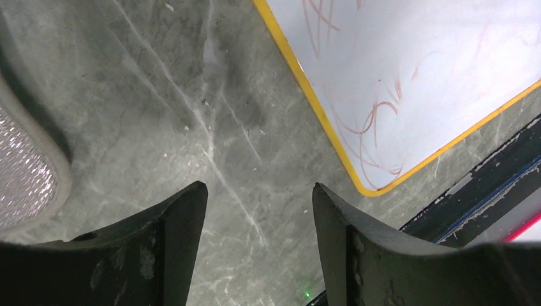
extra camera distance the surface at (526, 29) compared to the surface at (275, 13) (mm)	58
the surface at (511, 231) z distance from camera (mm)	374
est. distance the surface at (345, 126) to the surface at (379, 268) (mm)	156
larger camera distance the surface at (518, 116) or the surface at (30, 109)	surface at (518, 116)
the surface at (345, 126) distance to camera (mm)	206
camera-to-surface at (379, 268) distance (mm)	60
